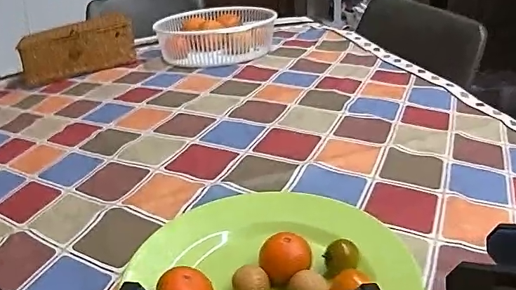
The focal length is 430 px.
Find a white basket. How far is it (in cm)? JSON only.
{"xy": [244, 41], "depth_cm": 83.6}
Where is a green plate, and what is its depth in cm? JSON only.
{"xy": [217, 238], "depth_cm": 36.2}
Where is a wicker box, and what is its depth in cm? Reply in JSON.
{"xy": [92, 45], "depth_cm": 83.9}
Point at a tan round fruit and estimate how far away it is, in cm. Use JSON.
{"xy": [248, 282], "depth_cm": 29.7}
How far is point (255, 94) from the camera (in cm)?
67.1
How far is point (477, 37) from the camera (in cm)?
62.8
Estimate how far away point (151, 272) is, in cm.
32.1
